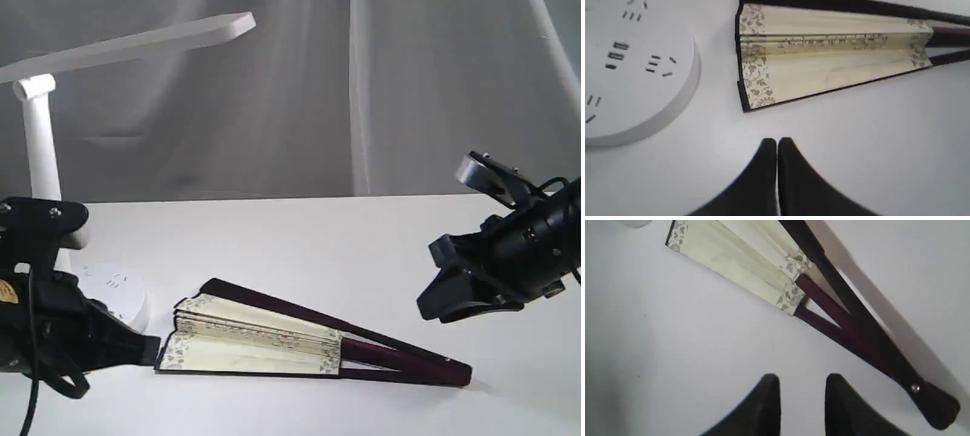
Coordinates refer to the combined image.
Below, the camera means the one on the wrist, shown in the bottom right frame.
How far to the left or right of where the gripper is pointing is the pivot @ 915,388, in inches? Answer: The lateral move that lines the hand up with the pivot @ 915,388 is 2.5 inches to the right.
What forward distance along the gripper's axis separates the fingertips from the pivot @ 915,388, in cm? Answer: Along where the gripper points, the separation between its tips and the pivot @ 915,388 is 4.3 centimetres.
